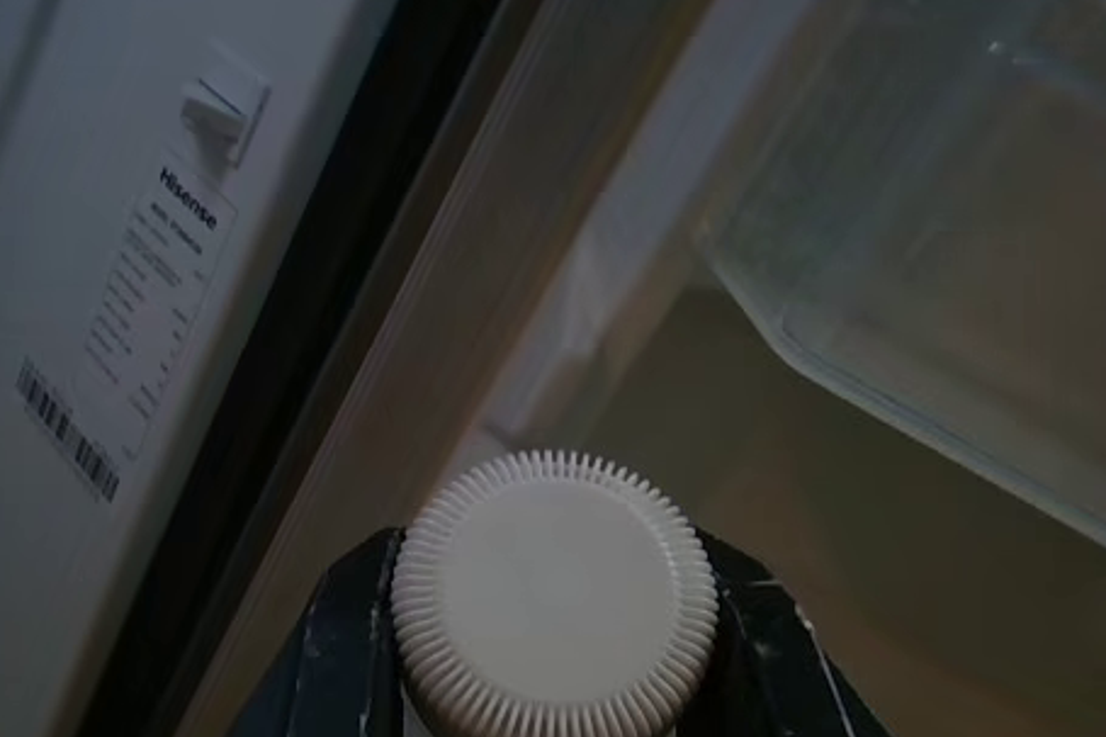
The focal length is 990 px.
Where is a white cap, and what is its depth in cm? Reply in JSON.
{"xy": [555, 584], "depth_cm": 8.4}
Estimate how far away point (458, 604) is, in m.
0.084
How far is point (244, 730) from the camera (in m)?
0.075
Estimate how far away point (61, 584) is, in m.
0.370
